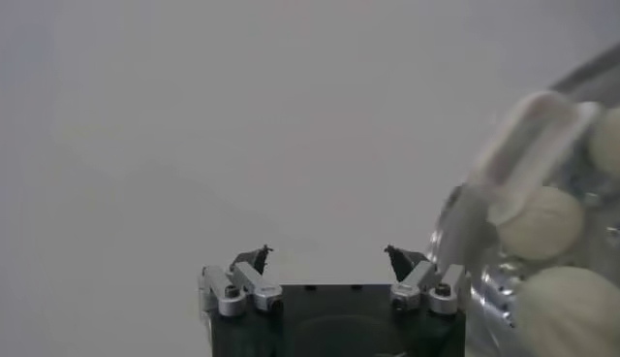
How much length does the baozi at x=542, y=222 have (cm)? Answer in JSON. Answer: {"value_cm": 7.6}
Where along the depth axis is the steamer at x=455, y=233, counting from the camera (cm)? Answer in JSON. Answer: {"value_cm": 33.9}
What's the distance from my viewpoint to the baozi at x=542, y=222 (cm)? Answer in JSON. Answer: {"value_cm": 29.6}
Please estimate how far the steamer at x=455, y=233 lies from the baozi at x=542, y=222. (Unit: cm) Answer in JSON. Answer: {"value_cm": 7.8}
